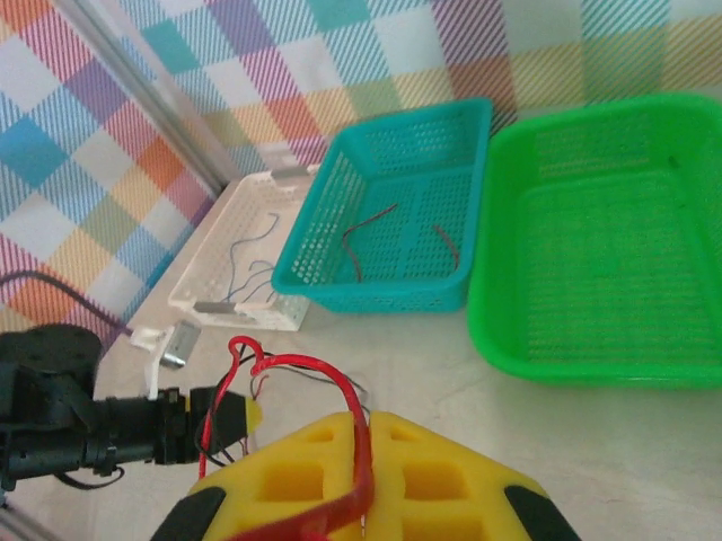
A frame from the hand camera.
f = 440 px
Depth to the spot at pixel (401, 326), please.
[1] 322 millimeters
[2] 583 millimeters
2

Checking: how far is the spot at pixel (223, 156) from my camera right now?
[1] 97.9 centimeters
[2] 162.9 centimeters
1

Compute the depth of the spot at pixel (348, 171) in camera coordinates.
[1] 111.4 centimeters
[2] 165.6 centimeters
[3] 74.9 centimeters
3

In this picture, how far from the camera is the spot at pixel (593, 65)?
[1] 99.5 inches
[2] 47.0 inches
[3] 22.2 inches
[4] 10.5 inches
3

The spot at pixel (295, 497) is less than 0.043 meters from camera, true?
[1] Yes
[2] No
2

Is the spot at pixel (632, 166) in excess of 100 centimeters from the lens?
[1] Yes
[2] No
2

